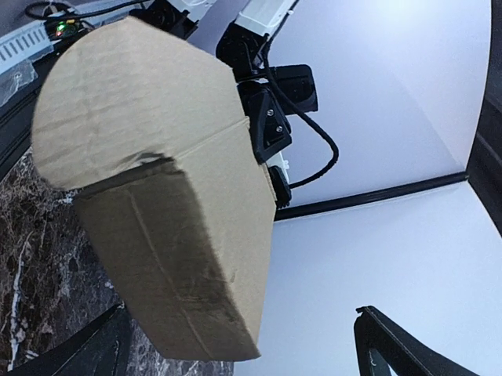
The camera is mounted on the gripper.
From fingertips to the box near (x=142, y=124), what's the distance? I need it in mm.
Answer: About 79 mm.
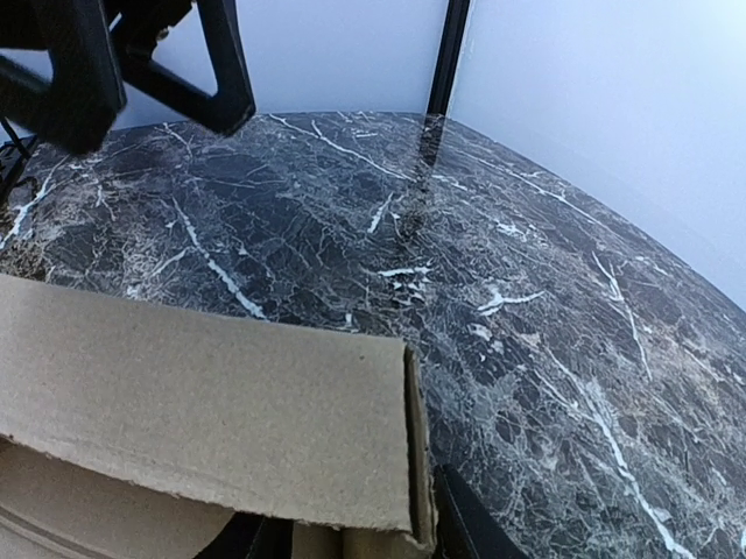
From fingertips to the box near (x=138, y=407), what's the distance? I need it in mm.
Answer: About 58 mm.
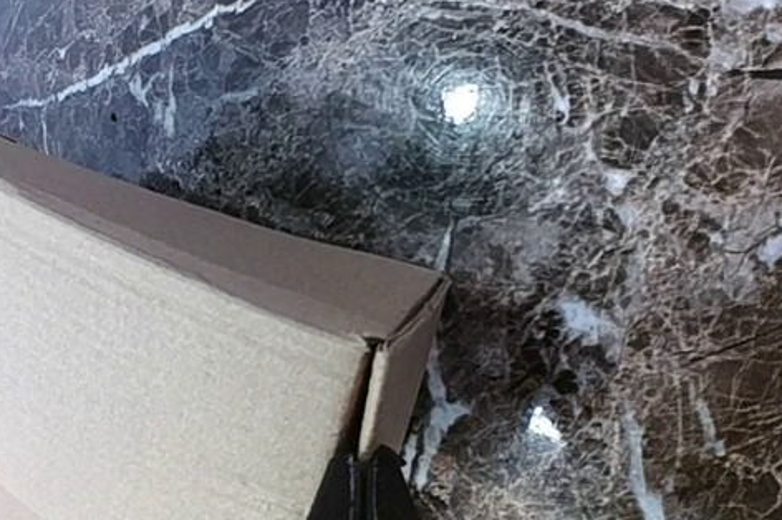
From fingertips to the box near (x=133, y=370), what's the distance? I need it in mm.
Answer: About 50 mm.
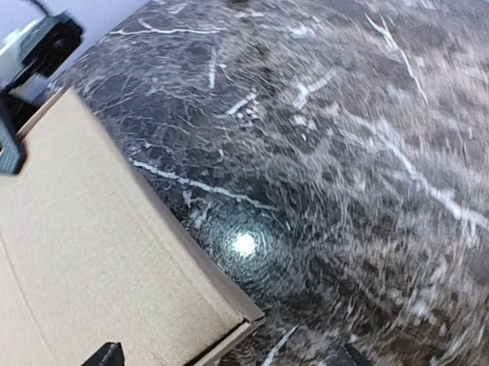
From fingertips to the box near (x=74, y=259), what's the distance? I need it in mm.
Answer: About 95 mm.
